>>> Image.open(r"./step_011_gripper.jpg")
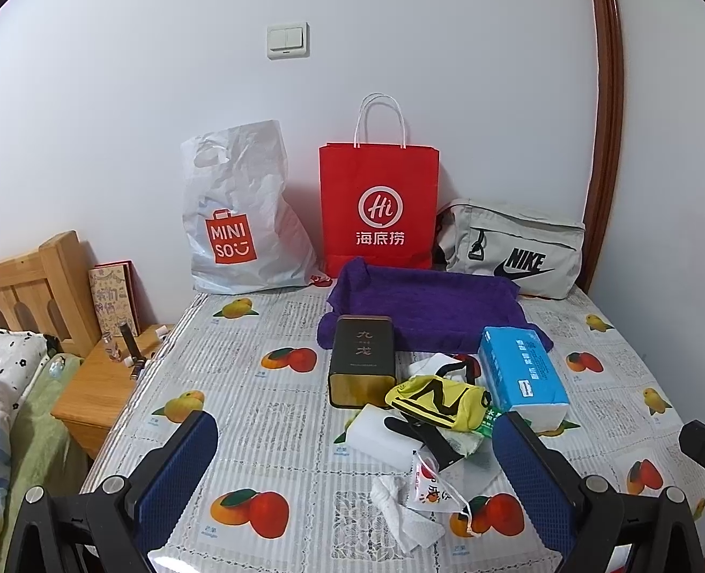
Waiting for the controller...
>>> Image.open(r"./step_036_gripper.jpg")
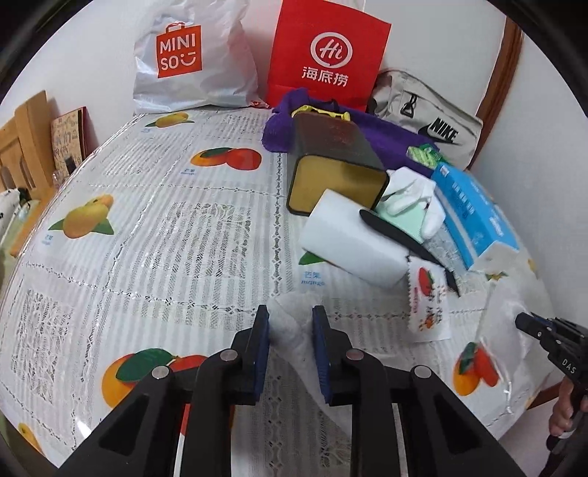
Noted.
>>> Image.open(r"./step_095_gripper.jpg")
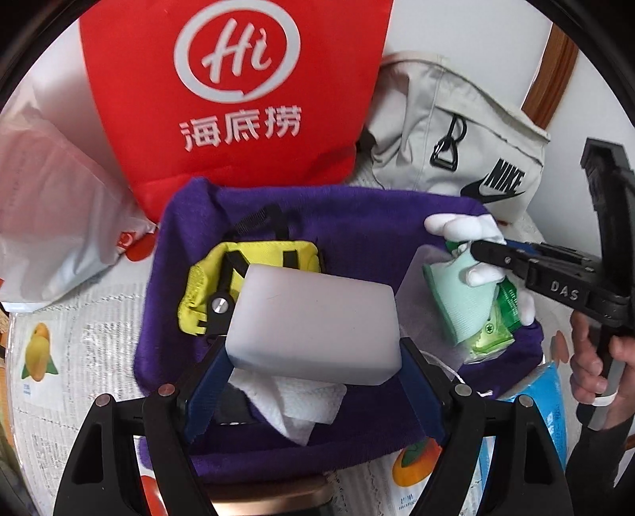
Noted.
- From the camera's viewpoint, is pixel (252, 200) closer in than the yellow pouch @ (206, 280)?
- no
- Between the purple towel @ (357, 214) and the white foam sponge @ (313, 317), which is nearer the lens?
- the white foam sponge
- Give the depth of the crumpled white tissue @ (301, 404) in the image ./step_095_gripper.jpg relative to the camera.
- about 0.141 metres
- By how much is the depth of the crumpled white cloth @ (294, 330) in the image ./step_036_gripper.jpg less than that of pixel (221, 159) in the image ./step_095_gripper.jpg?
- 0.058 metres
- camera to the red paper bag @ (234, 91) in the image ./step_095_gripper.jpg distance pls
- about 0.131 metres
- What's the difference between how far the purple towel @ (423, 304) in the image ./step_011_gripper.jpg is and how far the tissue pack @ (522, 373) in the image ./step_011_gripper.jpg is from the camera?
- about 0.245 metres
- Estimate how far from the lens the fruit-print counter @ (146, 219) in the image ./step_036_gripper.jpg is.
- about 0.166 metres
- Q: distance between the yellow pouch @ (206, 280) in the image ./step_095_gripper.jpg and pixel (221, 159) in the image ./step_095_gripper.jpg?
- about 0.104 metres
